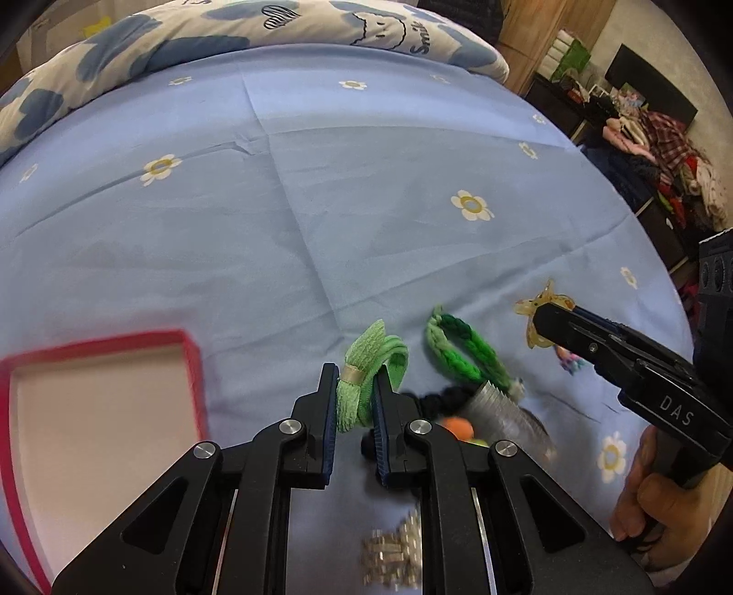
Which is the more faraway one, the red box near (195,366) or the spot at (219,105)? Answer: spot at (219,105)
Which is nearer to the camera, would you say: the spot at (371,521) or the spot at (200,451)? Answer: spot at (200,451)
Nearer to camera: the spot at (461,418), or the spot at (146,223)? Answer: spot at (461,418)
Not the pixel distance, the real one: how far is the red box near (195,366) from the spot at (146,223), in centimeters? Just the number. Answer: 14.4
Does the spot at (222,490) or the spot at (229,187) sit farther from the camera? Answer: spot at (229,187)
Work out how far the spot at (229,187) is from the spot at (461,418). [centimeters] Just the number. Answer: 24.8
